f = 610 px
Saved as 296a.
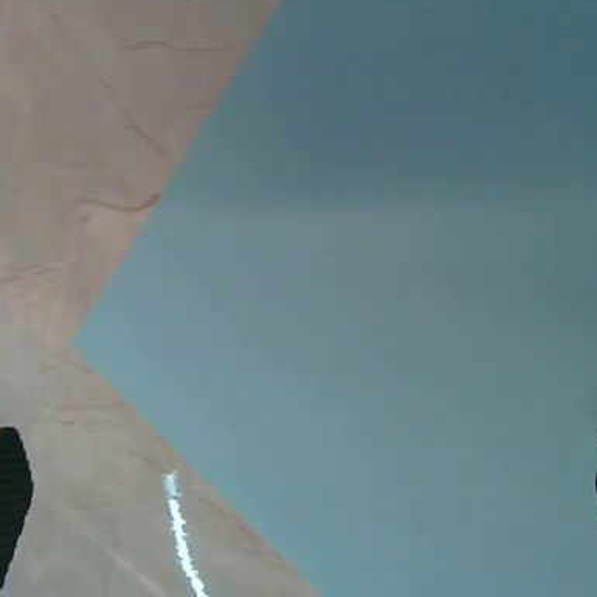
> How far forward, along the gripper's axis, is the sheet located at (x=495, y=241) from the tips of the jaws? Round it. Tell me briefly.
Around 2 cm to go.
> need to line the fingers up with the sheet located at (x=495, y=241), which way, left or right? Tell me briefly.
Right, I think.
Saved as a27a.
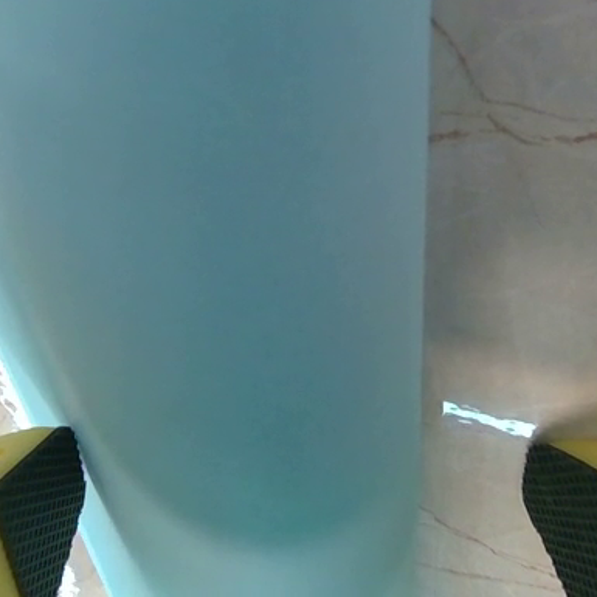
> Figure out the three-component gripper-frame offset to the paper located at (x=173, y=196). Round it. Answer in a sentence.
It's 2 cm to the left, 4 cm up and 0 cm forward.
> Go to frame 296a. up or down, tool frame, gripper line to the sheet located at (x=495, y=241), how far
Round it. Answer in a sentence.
Shift 3 cm up to line up.
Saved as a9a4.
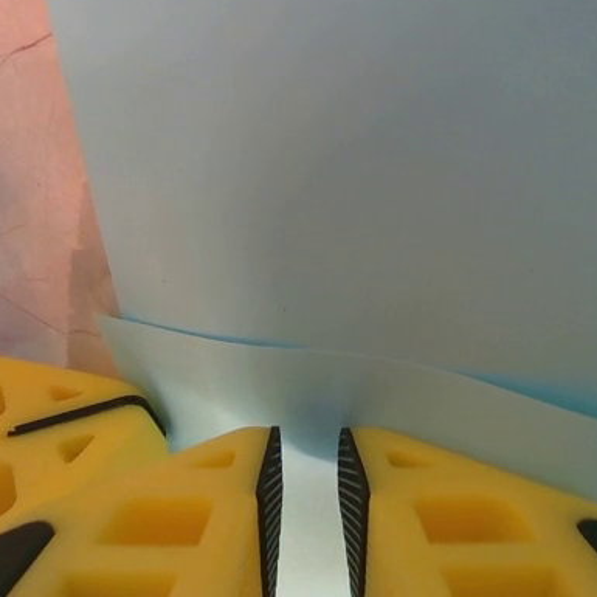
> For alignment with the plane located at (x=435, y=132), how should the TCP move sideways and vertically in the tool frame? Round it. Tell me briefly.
Approximately 1 cm to the right and 5 cm up.
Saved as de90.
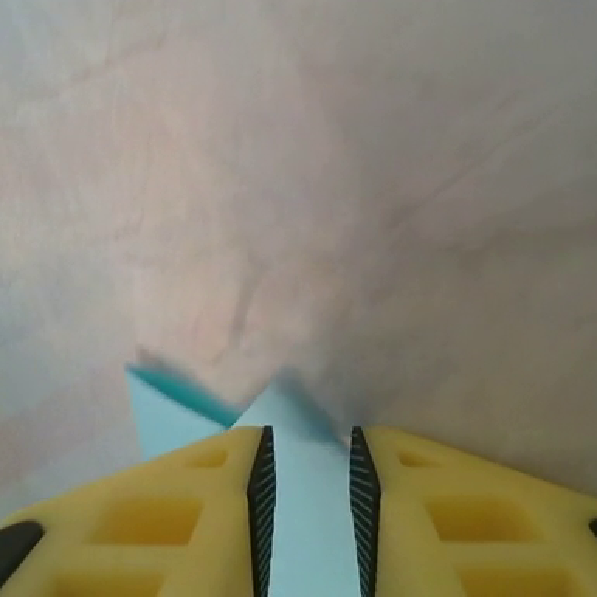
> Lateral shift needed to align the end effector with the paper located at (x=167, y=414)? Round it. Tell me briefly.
Should be 3 cm to the left.
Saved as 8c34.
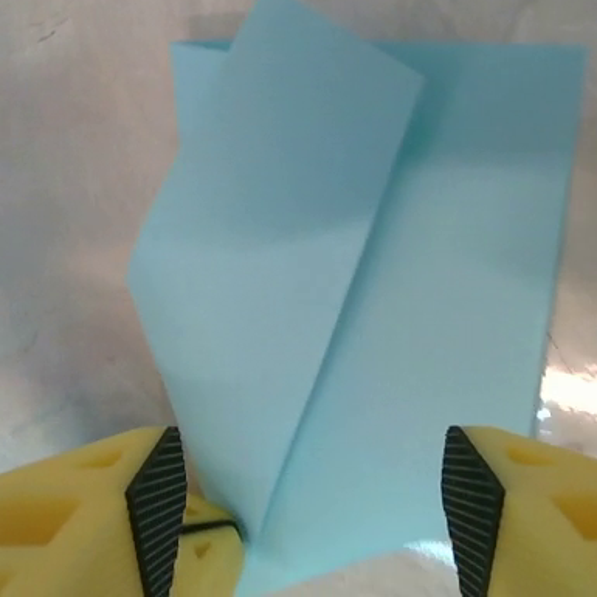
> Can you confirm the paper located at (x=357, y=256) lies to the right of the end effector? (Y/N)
Y
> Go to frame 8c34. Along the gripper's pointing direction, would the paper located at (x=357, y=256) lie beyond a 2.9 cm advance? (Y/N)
Y
